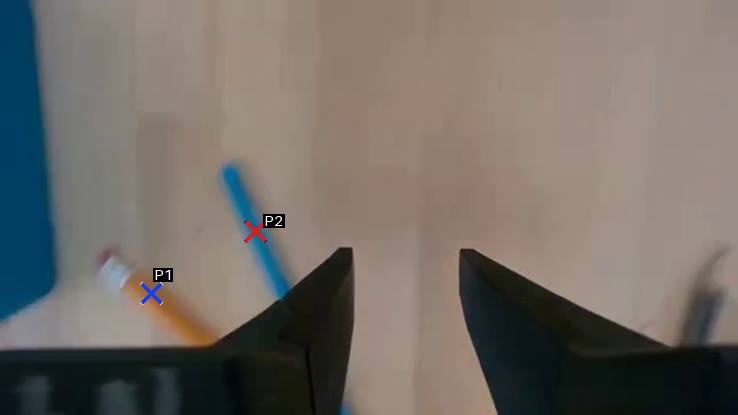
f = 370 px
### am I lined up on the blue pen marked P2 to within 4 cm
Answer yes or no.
No

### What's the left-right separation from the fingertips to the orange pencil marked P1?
Left by 12.9 cm

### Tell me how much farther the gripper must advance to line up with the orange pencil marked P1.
Approx. 7.6 cm

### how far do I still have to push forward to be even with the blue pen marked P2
Approx. 7.6 cm

